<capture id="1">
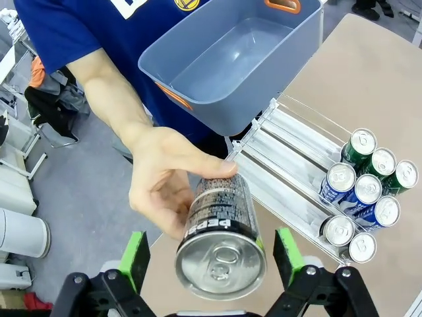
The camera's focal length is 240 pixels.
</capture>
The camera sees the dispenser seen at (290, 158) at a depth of 52.8 cm.
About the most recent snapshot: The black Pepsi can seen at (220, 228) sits 11.5 cm from the camera.
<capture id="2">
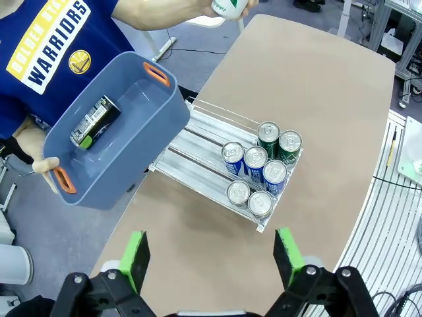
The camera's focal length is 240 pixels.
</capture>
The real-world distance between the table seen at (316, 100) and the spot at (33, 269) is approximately 254.9 cm.
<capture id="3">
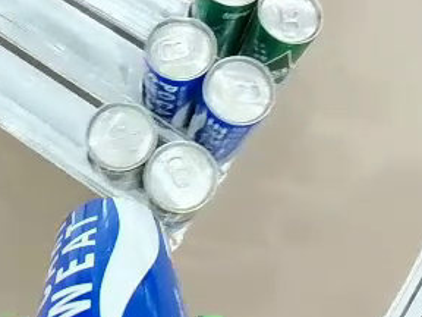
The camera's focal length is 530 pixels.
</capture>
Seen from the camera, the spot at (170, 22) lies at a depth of 38.3 cm.
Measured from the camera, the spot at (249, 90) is 37.8 cm away.
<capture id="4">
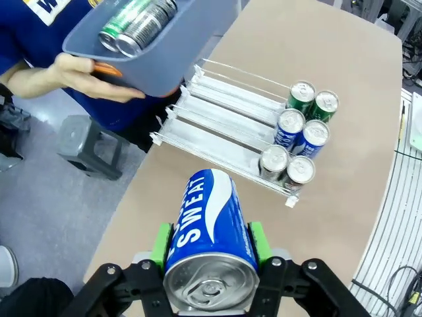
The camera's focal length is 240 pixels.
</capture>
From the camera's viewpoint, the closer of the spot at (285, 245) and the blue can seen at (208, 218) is the blue can seen at (208, 218).
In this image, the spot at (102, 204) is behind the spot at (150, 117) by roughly 77.8 cm.
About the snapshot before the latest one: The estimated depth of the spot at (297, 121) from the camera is 53.1 cm.
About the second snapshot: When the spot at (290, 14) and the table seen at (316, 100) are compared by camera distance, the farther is the spot at (290, 14).
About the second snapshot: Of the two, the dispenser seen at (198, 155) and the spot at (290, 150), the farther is the dispenser seen at (198, 155).
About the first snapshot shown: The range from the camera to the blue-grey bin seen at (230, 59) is 41.8 cm.
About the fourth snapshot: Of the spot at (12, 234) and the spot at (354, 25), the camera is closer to the spot at (354, 25).
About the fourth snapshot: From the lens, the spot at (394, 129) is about 52.5 cm away.
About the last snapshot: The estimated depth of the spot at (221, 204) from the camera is 14.1 cm.
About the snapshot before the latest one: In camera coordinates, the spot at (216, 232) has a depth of 49.8 cm.
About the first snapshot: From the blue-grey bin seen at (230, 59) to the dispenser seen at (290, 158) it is 26.2 cm.
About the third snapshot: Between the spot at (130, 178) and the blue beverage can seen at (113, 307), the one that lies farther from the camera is the spot at (130, 178).
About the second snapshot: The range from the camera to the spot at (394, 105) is 145.1 cm.
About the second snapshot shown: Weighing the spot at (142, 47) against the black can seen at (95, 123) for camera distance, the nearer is the black can seen at (95, 123).
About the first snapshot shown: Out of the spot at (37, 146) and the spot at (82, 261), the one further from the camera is the spot at (37, 146).
